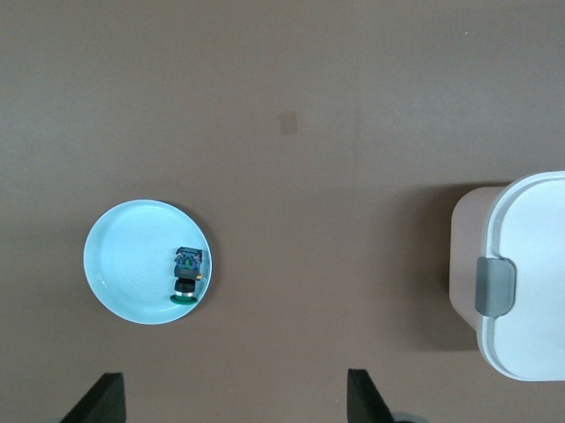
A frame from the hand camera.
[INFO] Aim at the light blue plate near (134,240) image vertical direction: up
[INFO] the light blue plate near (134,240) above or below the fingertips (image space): above
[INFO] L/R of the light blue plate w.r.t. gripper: left
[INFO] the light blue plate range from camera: 0.551 meters
